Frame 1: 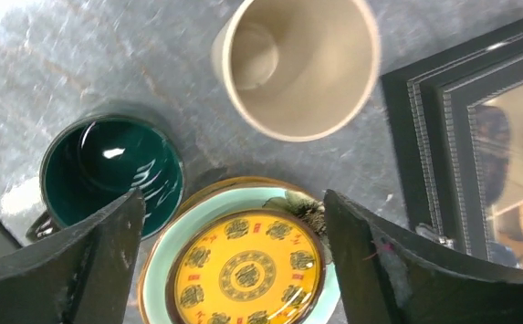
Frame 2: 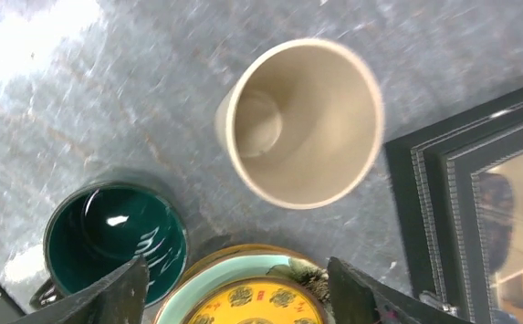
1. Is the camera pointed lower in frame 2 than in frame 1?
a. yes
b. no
b.
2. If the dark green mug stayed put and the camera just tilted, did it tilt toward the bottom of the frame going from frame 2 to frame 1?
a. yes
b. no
a.
